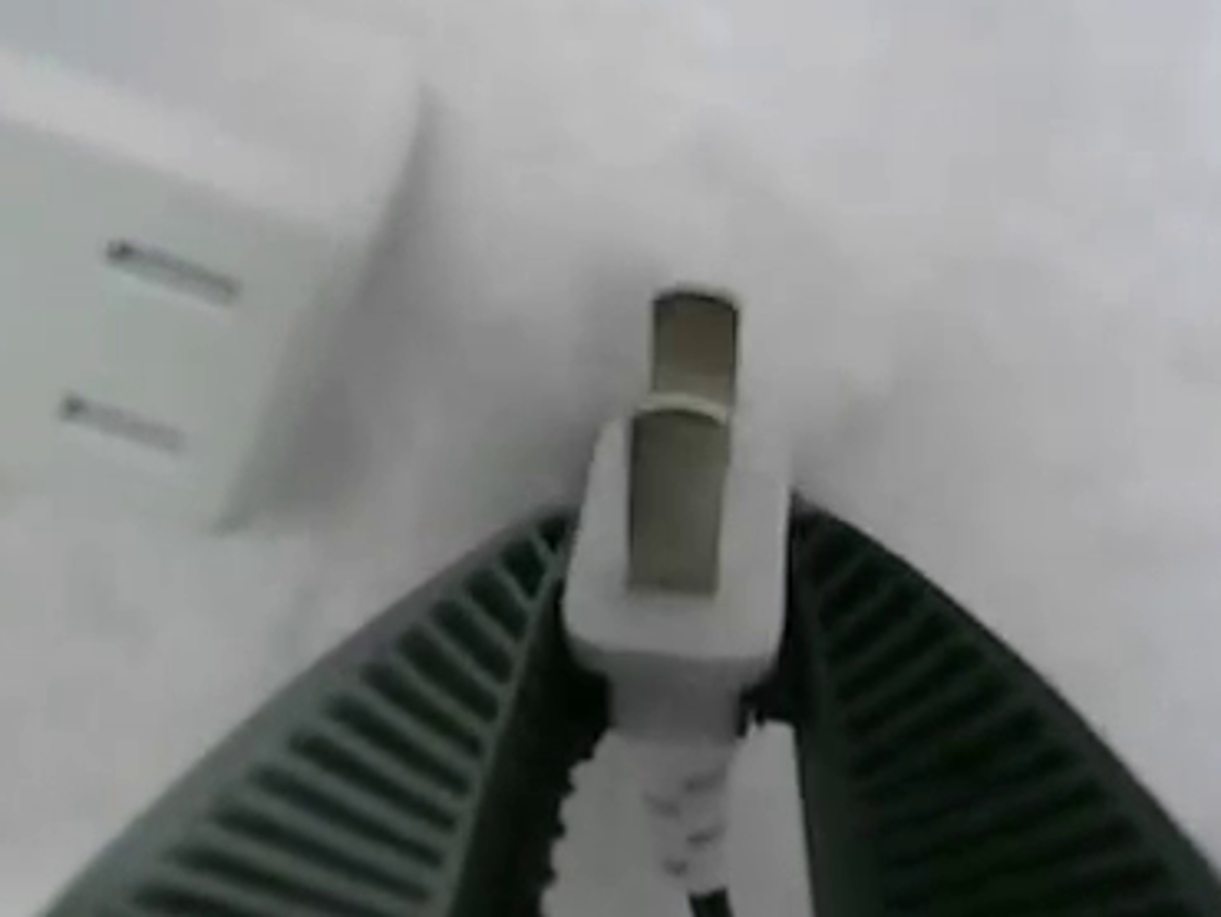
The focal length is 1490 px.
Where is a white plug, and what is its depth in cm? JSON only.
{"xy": [684, 522], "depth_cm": 10.6}
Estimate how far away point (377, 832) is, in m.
0.09
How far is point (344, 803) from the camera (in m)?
0.09
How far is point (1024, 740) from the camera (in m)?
0.10
